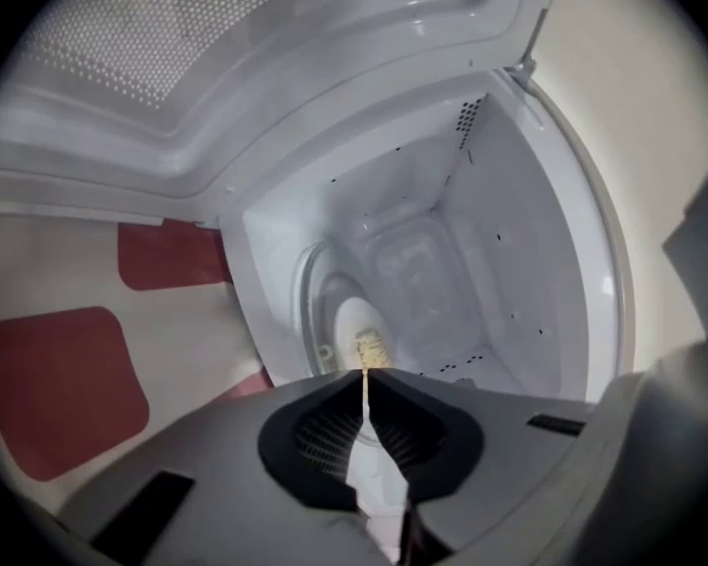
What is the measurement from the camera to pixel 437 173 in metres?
0.171

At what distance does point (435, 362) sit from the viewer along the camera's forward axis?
0.329m

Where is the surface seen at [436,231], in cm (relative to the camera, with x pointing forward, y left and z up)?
(30.6, -14.8, 9.2)

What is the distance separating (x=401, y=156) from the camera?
132mm

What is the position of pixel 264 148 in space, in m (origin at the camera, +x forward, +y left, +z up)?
(0.073, 0.044, 0.066)

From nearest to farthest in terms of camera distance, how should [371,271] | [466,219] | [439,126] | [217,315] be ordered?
1. [439,126]
2. [217,315]
3. [466,219]
4. [371,271]

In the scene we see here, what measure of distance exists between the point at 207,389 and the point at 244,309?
58mm

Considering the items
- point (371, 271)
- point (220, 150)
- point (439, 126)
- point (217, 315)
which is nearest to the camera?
point (220, 150)

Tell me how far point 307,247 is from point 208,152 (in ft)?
0.371

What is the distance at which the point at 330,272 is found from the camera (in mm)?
187

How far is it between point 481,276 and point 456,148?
19.9cm

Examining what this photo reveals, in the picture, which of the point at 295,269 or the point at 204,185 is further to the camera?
the point at 295,269

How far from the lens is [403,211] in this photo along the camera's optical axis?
286 mm

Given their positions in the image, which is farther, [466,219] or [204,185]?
[466,219]

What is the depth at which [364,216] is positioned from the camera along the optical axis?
0.891ft

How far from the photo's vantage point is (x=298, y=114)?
0.203ft

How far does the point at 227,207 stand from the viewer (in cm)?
10.1

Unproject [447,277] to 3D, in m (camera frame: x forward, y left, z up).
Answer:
(0.311, -0.169, 0.010)

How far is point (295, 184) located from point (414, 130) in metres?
0.078

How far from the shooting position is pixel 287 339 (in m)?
0.112

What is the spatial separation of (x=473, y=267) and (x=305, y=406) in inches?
11.78

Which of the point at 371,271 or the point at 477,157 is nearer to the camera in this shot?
the point at 477,157

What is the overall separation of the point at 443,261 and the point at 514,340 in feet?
0.565
